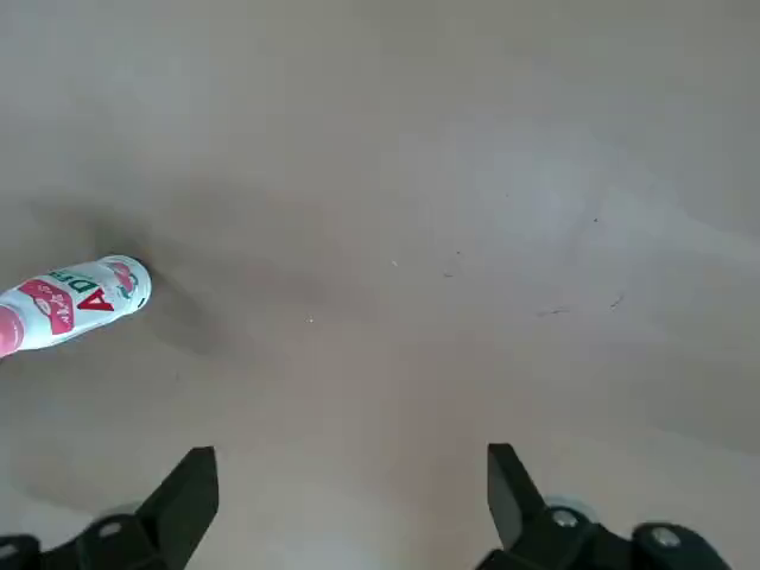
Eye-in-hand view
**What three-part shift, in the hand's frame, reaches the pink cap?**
To get to the pink cap: 260 mm left, 5 mm up and 176 mm forward.

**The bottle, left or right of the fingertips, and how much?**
That's 258 mm left.

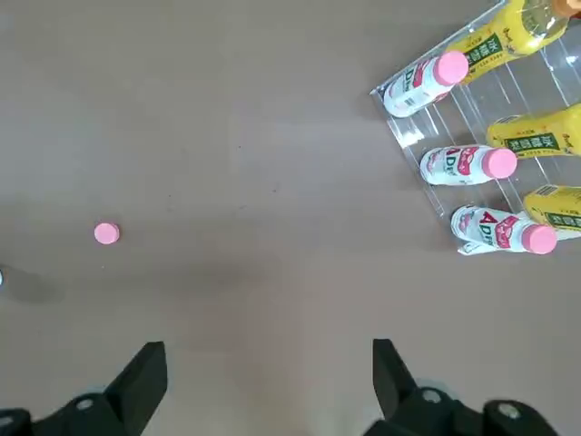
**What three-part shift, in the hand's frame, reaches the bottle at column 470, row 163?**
To get to the bottle at column 470, row 163: 258 mm right, 93 mm up and 348 mm forward.

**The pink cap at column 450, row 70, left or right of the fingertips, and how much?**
That's 207 mm right.

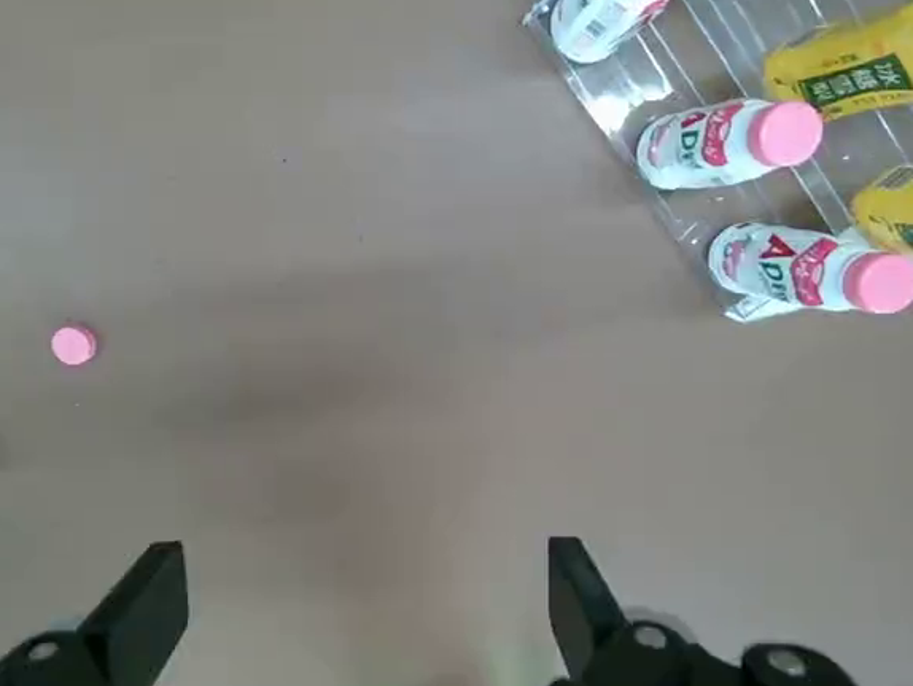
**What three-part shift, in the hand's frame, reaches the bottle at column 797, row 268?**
To get to the bottle at column 797, row 268: 299 mm right, 63 mm up and 311 mm forward.

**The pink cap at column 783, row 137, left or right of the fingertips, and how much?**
That's 242 mm right.

